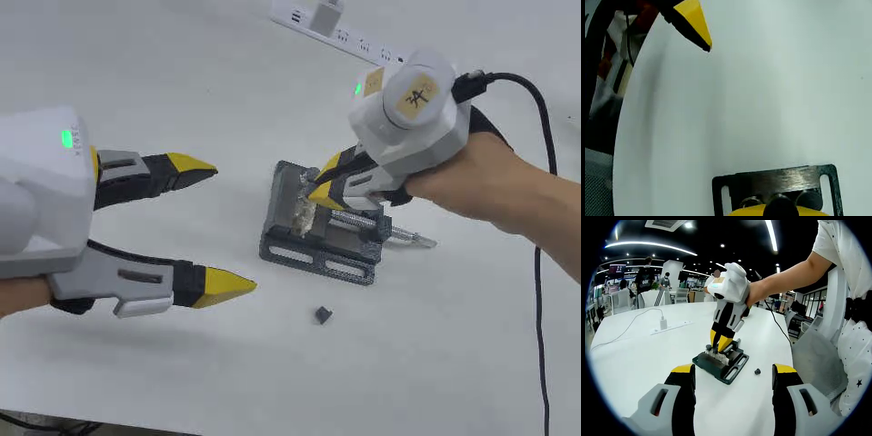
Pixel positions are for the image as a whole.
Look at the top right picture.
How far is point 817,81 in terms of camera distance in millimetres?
219

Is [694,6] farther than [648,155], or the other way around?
[648,155]

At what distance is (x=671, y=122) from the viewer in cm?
24.8

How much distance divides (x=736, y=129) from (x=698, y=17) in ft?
0.448

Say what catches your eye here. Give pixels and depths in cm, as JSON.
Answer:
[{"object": "small dark stopper", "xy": [779, 212], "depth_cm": 10.5}]

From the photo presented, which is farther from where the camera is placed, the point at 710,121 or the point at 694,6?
the point at 710,121

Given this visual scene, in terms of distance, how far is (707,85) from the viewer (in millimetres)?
258

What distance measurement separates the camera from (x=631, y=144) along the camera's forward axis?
9.92 inches

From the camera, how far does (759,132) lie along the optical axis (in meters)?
0.209

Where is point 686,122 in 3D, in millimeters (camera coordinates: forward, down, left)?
(241, 19, 56)

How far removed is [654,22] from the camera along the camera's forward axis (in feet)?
1.285

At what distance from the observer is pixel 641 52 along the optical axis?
34.6 centimetres

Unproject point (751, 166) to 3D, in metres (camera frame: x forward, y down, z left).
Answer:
(0.195, 0.065, -0.024)

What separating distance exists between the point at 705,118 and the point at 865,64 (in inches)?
9.66

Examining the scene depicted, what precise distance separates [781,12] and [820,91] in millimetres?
182

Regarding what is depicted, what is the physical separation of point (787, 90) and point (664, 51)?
0.782ft

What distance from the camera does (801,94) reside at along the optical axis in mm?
217

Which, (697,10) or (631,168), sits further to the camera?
(631,168)
